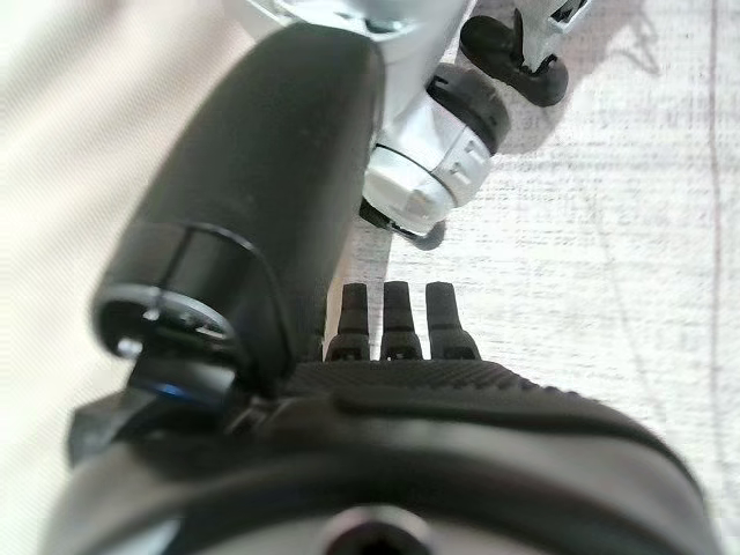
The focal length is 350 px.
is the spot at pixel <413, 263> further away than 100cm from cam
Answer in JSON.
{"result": false}
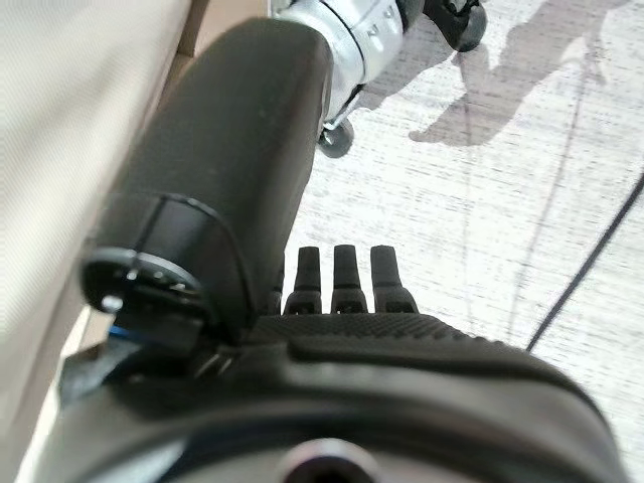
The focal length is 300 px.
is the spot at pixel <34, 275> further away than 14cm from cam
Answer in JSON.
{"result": true}
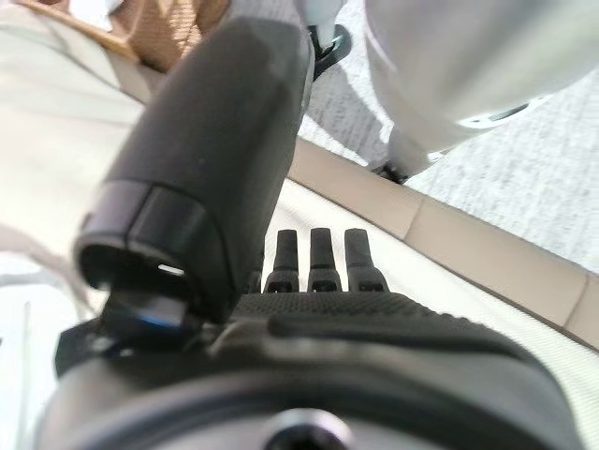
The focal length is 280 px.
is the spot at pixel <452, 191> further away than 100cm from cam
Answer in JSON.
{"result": false}
